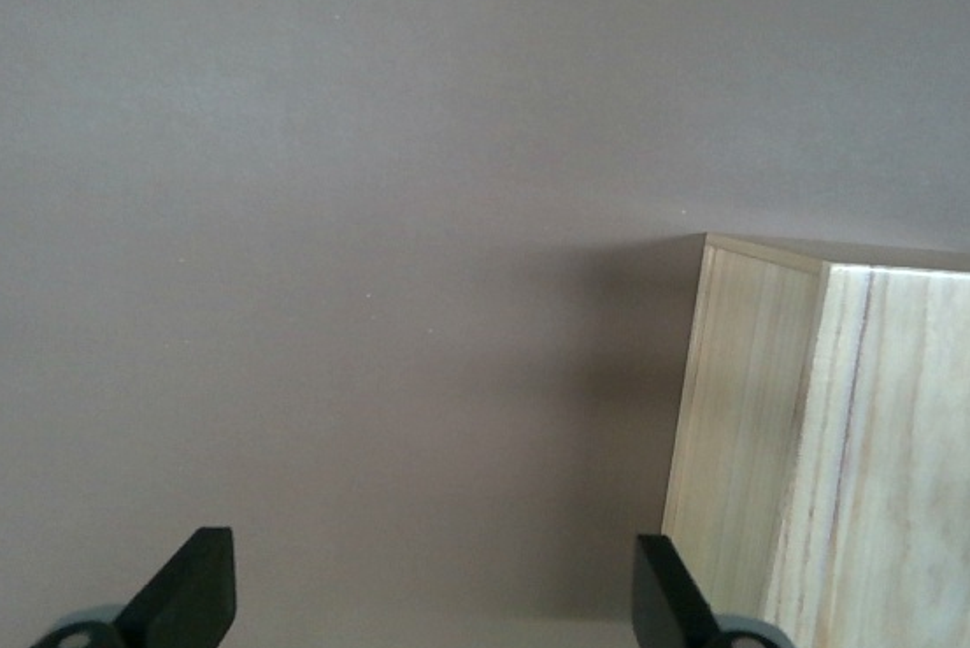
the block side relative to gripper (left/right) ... right
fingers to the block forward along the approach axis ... 11 in
